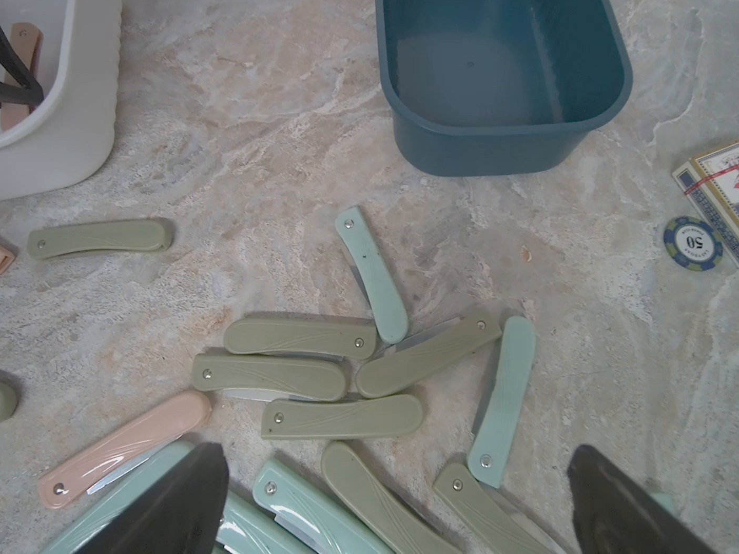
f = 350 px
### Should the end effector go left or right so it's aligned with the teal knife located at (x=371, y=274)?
Left.

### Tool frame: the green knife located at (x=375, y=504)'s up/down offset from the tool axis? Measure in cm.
12.2 cm down.

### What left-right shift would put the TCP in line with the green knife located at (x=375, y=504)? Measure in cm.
1.2 cm left.

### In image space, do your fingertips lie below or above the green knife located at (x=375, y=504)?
Above.

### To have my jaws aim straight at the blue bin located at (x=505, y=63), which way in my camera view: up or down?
Up.

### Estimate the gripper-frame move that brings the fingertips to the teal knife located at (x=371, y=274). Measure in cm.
1.8 cm left; 3.8 cm down; 15.9 cm forward.

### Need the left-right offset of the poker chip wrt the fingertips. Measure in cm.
22.0 cm right.

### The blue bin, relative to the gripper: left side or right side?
Right.

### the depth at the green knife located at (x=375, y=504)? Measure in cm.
About 20.3 cm.

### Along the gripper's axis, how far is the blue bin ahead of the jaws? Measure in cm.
About 29.7 cm.

